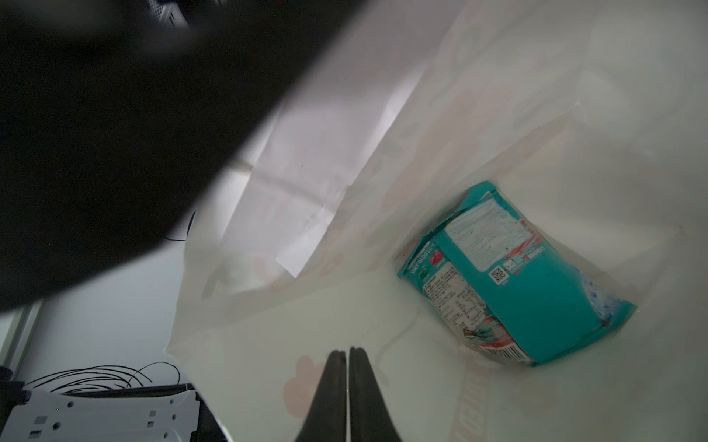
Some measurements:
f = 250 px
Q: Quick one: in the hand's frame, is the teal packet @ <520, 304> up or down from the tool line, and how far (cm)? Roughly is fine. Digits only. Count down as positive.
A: 6
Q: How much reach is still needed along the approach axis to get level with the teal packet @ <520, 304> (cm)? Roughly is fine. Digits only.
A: 9
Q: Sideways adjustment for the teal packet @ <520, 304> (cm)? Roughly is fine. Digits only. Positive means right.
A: 14
